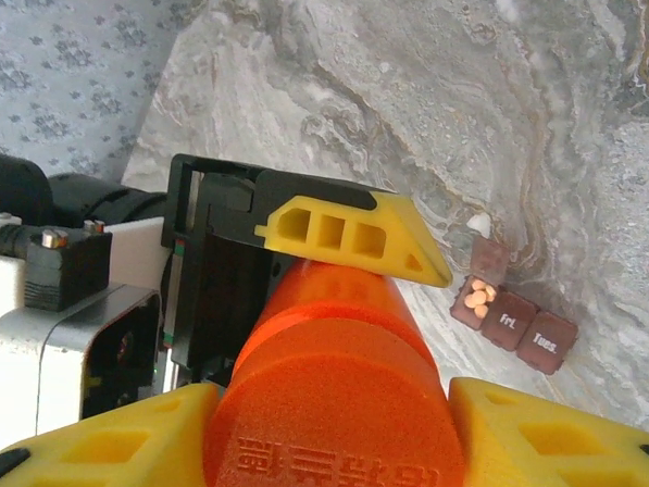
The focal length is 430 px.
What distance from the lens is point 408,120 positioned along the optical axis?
1.282 ft

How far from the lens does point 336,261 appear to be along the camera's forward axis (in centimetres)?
13.7

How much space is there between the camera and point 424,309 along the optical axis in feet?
1.232

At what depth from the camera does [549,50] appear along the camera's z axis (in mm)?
320

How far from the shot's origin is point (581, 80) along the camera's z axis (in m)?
0.307

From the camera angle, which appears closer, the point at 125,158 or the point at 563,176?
the point at 563,176

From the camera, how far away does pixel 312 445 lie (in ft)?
0.250

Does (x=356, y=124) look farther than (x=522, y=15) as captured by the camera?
Yes

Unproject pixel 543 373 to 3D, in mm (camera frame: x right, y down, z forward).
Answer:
(165, 98, 317)

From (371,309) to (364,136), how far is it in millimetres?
343

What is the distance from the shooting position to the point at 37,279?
0.319 ft

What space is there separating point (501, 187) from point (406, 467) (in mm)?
305

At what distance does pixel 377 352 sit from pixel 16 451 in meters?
0.059

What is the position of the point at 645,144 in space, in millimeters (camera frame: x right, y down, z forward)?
(218, -68, 284)

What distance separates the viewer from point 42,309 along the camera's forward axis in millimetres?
98

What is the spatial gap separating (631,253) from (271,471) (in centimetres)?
30.5

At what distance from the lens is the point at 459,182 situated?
361 mm

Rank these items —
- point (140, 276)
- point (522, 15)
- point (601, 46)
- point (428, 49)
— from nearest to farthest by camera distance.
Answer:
point (140, 276)
point (601, 46)
point (522, 15)
point (428, 49)

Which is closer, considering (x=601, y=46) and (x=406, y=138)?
(x=601, y=46)

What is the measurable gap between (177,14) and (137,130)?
20.4 cm

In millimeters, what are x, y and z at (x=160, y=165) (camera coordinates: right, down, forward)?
(-245, -116, 633)

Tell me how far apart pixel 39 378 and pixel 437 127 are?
35.1cm

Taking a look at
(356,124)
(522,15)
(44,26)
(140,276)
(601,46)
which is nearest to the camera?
(140,276)
